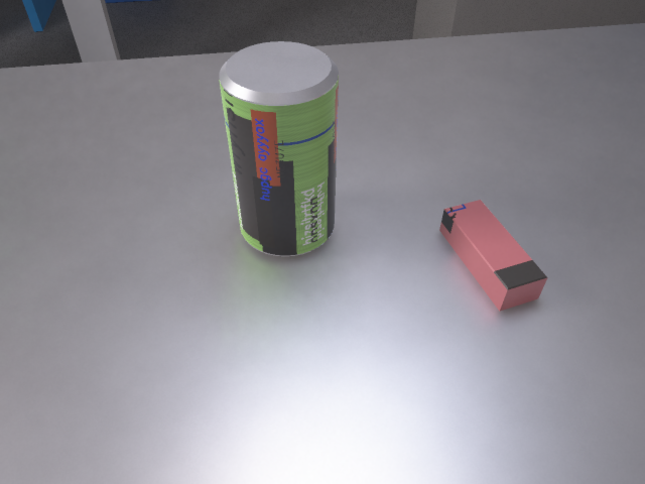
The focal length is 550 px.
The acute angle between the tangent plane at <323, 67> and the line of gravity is 90°.
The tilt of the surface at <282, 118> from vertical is 0°.
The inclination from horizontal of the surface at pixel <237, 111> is 90°.
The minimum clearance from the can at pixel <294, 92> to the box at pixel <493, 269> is 7.4 cm.
